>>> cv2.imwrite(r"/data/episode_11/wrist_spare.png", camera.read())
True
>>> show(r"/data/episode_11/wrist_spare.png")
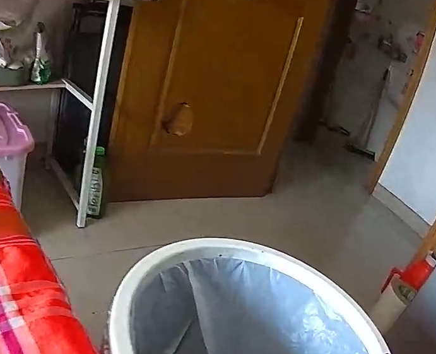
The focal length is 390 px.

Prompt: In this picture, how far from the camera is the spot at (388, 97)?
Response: The depth is 3.47 m.

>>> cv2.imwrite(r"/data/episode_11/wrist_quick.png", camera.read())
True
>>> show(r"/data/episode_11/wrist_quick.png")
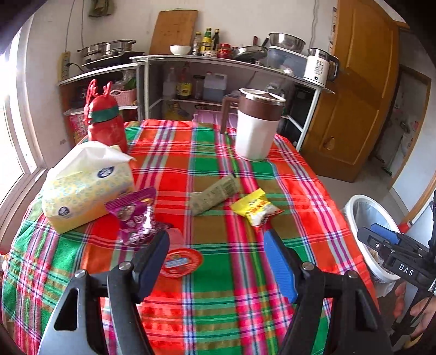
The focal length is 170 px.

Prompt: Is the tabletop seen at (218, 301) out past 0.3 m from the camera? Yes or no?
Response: no

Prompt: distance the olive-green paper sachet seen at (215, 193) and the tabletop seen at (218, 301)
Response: Looks like 0.13 m.

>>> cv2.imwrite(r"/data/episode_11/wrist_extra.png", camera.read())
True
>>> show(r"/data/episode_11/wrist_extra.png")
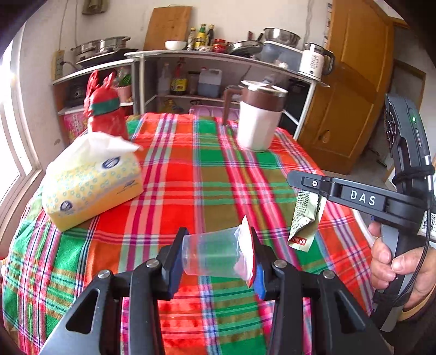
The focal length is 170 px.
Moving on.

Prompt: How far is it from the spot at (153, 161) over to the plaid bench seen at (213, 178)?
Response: 0.10 m or so.

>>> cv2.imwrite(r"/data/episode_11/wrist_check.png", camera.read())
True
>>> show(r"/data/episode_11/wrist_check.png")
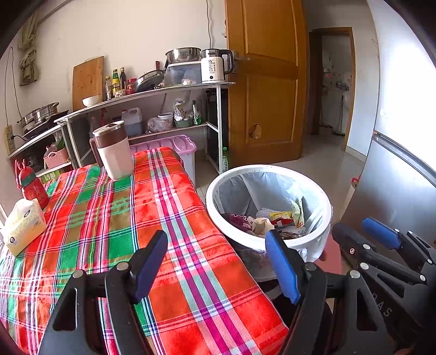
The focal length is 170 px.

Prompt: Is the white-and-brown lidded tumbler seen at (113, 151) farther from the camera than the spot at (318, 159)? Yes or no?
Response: no

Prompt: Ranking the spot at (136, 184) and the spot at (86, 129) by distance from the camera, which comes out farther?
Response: The spot at (86, 129) is deeper.

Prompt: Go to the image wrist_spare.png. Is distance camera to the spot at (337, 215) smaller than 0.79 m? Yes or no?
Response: no

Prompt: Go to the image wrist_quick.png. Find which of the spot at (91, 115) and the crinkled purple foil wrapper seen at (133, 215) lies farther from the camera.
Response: The spot at (91, 115) is more distant.

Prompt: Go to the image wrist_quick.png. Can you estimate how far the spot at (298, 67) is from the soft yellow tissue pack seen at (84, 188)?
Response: roughly 1.26 m

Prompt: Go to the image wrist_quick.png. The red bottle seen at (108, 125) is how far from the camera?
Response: Close to 0.24 m.

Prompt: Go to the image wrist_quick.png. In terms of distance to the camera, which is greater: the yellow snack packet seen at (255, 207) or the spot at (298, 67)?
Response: Probably the spot at (298, 67).

